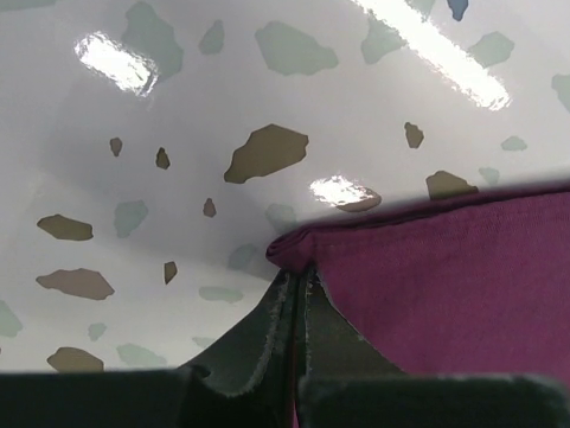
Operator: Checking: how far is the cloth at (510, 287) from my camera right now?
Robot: The depth is 16.2 cm.
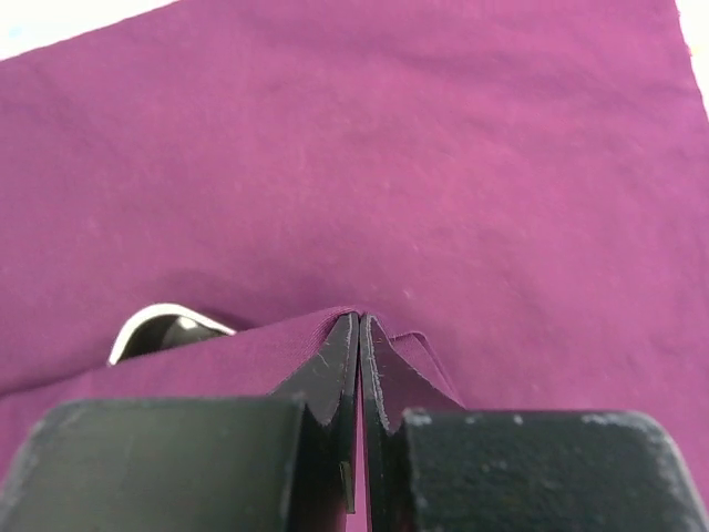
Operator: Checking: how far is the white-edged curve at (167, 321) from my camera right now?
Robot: The depth is 26.0 cm.
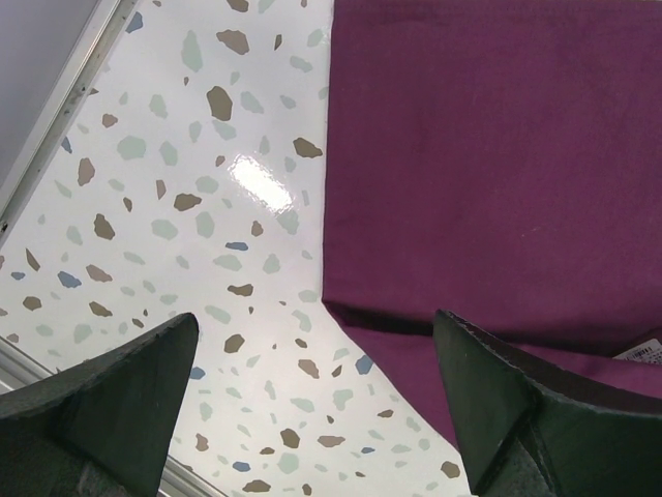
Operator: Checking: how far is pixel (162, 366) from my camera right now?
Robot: The depth is 11.7 cm.
